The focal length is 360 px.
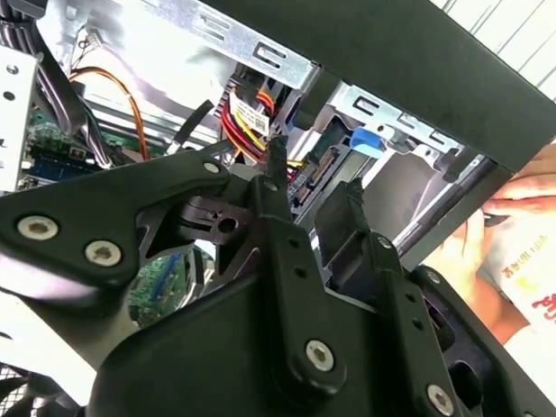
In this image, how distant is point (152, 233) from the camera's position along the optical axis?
9.3 cm

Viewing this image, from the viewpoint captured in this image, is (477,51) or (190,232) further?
(477,51)

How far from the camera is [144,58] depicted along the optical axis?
27.2 cm

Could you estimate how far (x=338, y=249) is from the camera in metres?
0.128

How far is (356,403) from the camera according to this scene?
6.6 centimetres

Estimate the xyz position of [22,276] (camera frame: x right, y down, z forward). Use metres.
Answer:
(-0.043, 0.011, 0.059)

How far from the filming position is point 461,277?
0.494 meters

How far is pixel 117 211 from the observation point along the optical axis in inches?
2.98

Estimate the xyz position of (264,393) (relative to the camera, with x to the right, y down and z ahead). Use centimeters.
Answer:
(-0.2, 3.1, 6.1)

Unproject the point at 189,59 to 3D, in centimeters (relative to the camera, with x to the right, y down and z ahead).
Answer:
(-6.9, -11.7, 27.9)

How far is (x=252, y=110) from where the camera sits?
0.175 meters

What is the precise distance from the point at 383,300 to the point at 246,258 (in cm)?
3.7

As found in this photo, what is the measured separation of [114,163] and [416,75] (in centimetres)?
19.5

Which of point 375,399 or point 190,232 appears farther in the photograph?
point 190,232

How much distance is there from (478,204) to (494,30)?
0.216m

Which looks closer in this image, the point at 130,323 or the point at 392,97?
the point at 130,323

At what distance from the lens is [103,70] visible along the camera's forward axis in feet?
0.831

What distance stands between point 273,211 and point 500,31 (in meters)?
0.340

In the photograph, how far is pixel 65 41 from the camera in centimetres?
20.2

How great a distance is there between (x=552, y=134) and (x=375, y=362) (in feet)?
0.551

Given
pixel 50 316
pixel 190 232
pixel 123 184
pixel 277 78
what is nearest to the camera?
pixel 50 316

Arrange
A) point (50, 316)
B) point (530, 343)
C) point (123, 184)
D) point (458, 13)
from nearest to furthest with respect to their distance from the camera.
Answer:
1. point (50, 316)
2. point (123, 184)
3. point (458, 13)
4. point (530, 343)

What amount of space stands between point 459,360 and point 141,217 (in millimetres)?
91
